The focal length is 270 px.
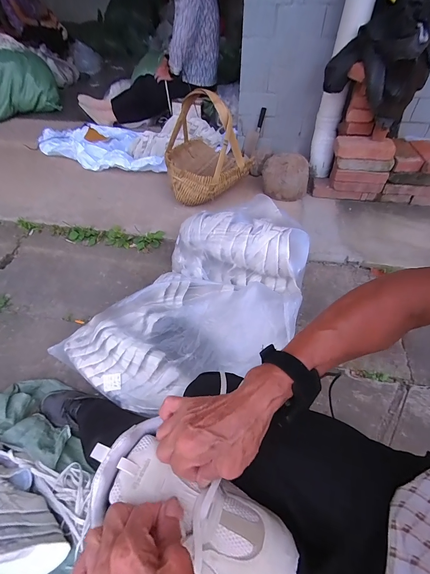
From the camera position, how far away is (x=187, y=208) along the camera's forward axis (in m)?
1.37

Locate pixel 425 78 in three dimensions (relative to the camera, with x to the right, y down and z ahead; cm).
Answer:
(79.8, -79.3, 102.4)

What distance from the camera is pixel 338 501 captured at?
0.33 m

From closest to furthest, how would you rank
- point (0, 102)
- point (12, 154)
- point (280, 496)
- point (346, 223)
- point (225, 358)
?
point (280, 496) < point (225, 358) < point (346, 223) < point (12, 154) < point (0, 102)

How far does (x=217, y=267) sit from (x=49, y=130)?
1.74 meters

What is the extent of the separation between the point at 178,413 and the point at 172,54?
6.154ft

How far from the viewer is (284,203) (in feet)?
4.53

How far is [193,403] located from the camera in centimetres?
31.3

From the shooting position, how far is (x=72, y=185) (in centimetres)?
164.4

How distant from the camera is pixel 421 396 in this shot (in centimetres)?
79.5

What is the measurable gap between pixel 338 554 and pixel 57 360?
863mm

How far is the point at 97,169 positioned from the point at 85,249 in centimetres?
64.2

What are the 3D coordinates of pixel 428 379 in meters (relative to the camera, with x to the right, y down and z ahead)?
(0.658, 0.285, 0.830)

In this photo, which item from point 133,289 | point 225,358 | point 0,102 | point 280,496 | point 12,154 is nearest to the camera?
point 280,496

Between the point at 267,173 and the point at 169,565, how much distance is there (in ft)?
4.64

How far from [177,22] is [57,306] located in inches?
61.68

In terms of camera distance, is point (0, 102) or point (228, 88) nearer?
point (228, 88)

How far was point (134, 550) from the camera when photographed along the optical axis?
0.674 feet

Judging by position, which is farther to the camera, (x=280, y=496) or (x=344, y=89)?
(x=344, y=89)

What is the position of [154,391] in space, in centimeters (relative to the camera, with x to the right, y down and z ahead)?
(-14.5, 24.9, 64.7)

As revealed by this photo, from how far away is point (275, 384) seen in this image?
0.906 ft

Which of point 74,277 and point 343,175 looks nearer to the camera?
point 74,277

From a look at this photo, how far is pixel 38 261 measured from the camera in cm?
119.3
